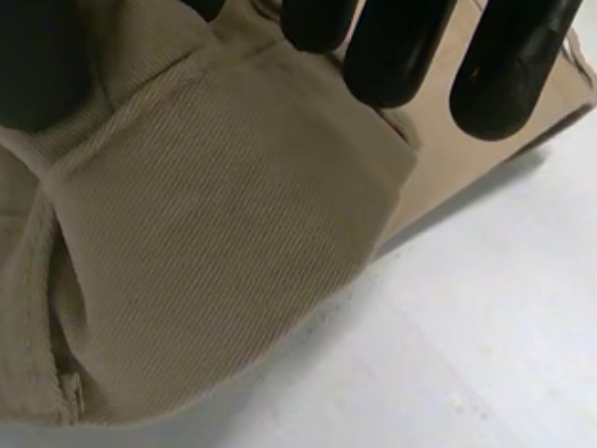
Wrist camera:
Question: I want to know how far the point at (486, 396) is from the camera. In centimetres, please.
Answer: Around 20.8 cm.

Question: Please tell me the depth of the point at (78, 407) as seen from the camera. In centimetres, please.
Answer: Approximately 13.6 cm.

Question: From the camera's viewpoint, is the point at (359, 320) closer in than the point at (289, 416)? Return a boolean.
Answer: False

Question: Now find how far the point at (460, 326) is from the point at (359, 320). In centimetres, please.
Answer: That's roughly 3.5 cm.

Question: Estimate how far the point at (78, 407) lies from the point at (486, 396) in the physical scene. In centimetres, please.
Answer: Somewhere around 11.5 cm.

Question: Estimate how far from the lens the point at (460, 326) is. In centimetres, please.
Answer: Roughly 21.9 cm from the viewpoint.

